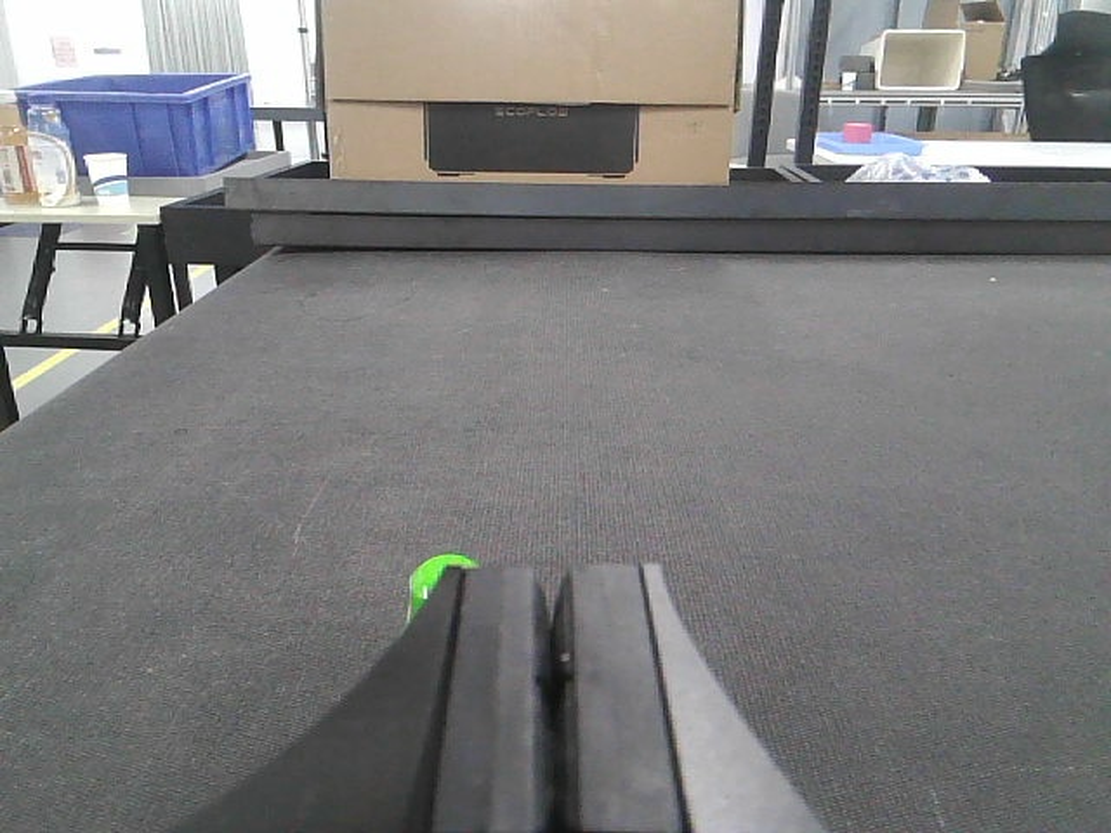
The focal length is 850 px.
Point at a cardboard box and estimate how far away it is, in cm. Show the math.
Pixel: (530, 85)
Opposite edges: (325, 91), (736, 91)
Span in the image = 736 − 325 = 411 px
Real span ≈ 46.5 cm
Distance from the camera = focal length × real span ÷ span in the image = 850 × 46.5 ÷ 411 = 96.2 cm
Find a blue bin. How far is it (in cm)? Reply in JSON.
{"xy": [129, 118], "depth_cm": 165.3}
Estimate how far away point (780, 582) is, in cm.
39.1
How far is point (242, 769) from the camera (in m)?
0.294
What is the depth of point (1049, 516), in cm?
44.2
